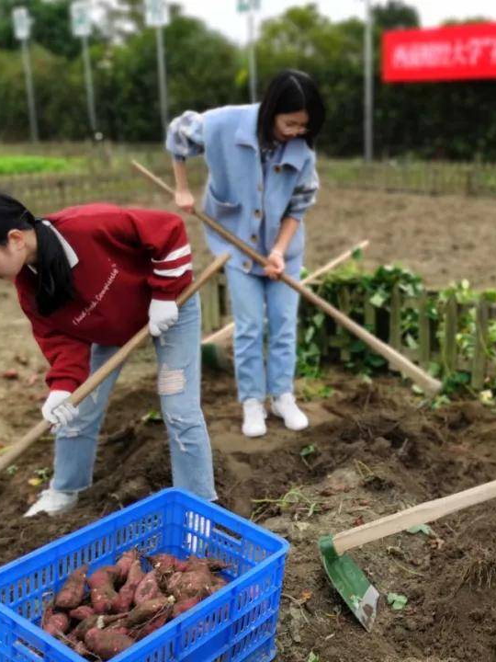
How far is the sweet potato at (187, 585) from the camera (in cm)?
229.5
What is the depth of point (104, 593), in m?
2.354
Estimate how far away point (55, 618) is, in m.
2.238
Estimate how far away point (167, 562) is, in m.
2.482
